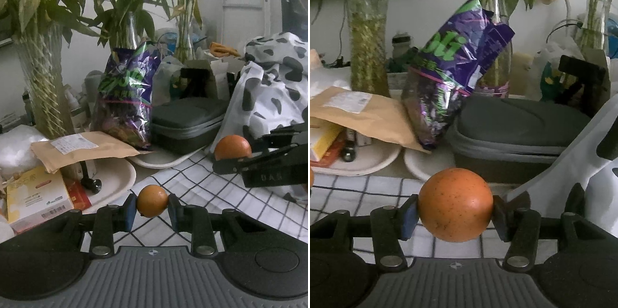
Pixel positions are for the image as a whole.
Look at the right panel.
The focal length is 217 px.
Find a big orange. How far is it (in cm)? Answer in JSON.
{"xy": [455, 203], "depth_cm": 11.2}
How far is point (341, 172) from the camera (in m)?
0.258
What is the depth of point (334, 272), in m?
0.045
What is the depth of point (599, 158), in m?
0.154
